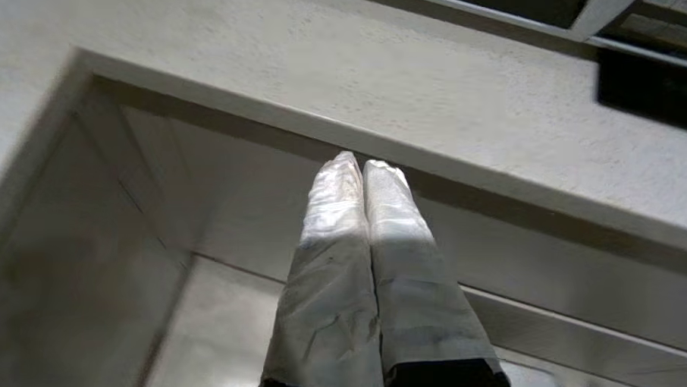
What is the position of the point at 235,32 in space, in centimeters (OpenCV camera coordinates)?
(-10.1, -14.8, 45.0)

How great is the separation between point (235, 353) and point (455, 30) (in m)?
0.922

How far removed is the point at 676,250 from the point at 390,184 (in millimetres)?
503

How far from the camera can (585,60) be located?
495mm

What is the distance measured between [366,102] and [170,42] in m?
0.184

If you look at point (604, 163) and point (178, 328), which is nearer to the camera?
point (604, 163)

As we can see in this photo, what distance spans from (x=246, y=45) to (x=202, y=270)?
2.801 feet

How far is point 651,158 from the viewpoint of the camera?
45.7 cm

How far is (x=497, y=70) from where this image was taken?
0.478m

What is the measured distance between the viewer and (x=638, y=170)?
44.9cm

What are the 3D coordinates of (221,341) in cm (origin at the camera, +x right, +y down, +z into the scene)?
(-29.4, 35.0, 115.1)

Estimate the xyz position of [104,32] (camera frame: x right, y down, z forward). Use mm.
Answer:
(-218, -146, 435)

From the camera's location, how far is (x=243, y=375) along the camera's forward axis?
3.715 feet

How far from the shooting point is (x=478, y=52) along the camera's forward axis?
48.3cm

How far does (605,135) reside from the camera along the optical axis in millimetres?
462

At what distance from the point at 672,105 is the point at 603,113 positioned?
0.066 metres

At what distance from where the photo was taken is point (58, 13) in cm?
43.6

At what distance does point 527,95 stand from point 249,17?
268 millimetres

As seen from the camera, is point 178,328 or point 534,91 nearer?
point 534,91

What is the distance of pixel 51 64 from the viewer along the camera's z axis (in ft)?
1.368
